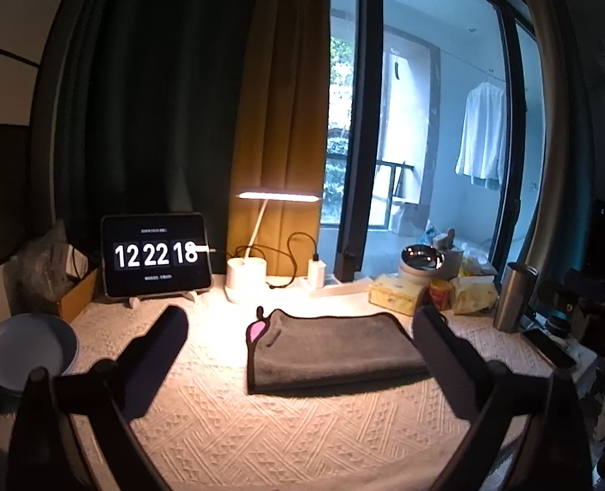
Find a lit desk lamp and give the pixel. (247, 285)
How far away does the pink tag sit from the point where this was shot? 0.48 m
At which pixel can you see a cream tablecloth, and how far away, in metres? (255, 434), 0.27 m
